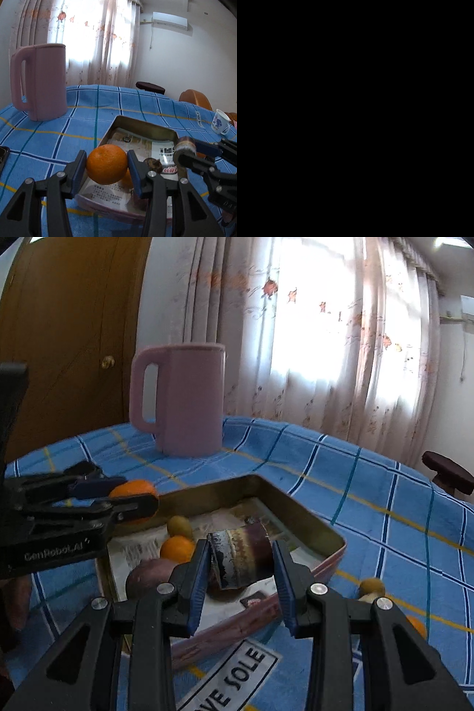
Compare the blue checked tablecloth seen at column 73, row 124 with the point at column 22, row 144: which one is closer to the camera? point at column 22, row 144
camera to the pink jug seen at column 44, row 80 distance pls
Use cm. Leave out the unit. 22.4
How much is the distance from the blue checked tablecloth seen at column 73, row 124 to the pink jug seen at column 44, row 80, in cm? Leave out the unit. 14.0
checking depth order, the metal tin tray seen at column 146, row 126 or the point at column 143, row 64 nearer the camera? metal tin tray seen at column 146, row 126
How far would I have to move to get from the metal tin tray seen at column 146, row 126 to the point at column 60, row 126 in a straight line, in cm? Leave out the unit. 20.9
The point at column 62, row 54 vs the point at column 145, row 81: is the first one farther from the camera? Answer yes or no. no
